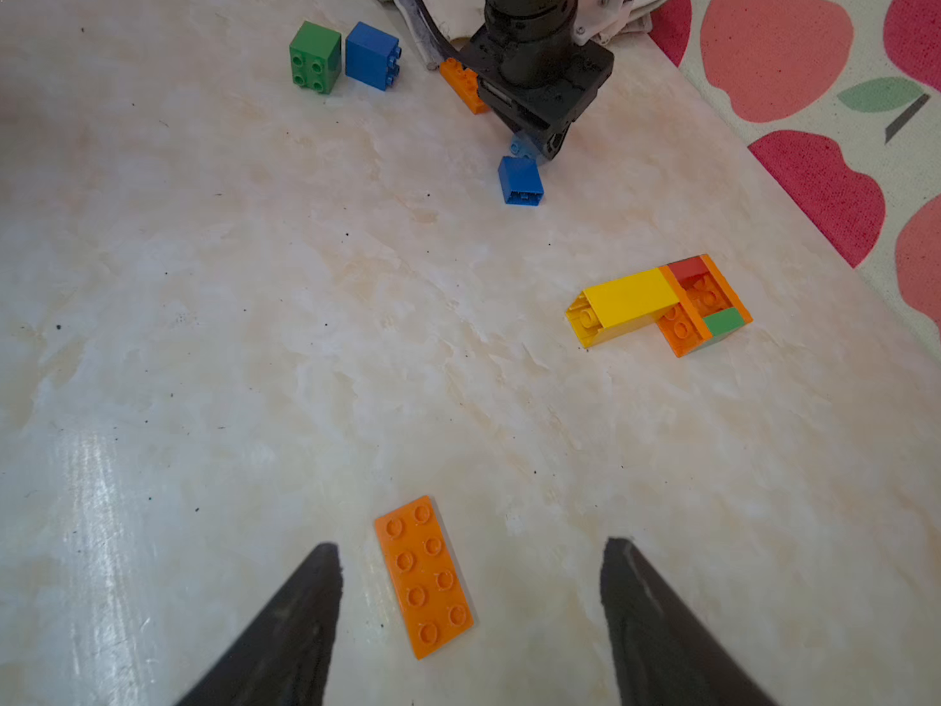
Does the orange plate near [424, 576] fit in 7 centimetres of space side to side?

Yes

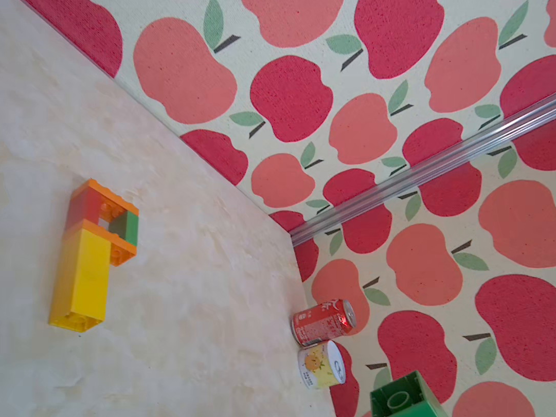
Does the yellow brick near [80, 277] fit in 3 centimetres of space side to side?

No

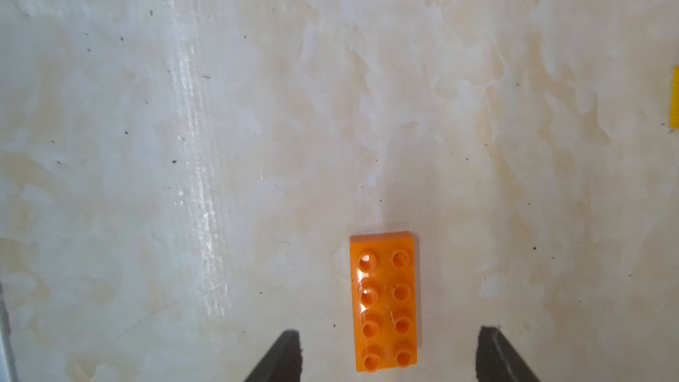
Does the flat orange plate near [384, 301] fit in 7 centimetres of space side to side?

Yes

